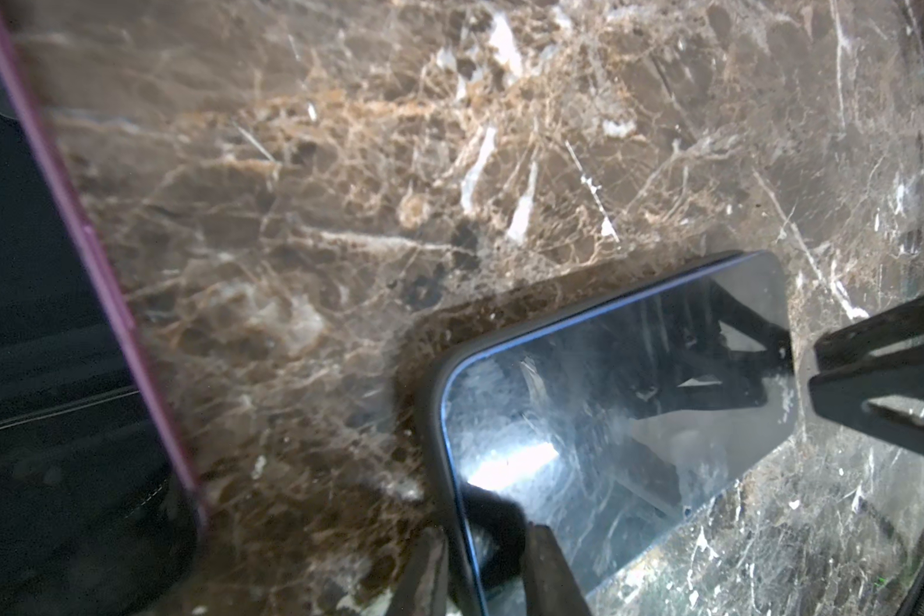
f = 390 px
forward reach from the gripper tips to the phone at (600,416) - 0.025 meters.
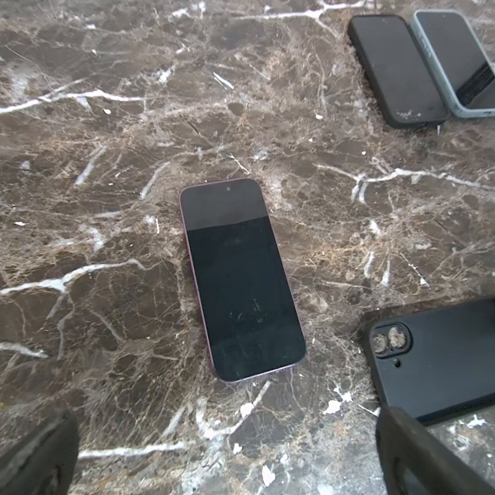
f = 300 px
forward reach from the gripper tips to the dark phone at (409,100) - 0.293 meters.
